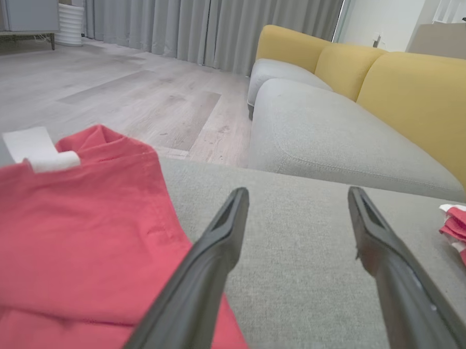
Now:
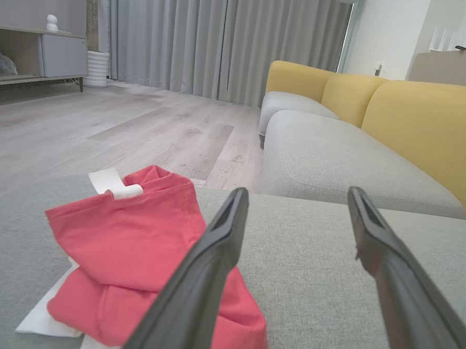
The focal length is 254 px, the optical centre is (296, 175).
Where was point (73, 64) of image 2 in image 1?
[42, 17]
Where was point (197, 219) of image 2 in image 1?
[162, 202]
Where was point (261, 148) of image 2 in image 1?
[249, 119]
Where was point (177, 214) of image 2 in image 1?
[133, 195]
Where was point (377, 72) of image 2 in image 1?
[375, 43]
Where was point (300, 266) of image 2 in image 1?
[299, 265]
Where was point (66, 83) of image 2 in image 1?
[36, 39]
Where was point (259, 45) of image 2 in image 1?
[250, 7]
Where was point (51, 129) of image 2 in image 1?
[16, 89]
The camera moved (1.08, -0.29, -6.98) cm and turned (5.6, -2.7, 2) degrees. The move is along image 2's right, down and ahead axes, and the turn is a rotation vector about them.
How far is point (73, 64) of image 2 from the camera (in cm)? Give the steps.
In image 1: (42, 17)
Lens distortion: too large to triangulate
Depth ≈ 206.8 cm
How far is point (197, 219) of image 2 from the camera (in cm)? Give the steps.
In image 1: (162, 202)
Lens distortion: small
Corrected for the turn = (162, 202) rotated by (-5.6, 2.7, -2) degrees = (176, 231)
Disparity in x = 176 − 197 = -21 px
Pixels from centre = 176 − 296 = -120 px
Depth = (focal length × move right − pixels from centre × move ahead) ÷ disparity = (254 × 1.08 − (-120) × (-6.98)) ÷ (-21) = (274.32 − 837.6) ÷ (-21) = -563.28 ÷ (-21) = 26.8 cm
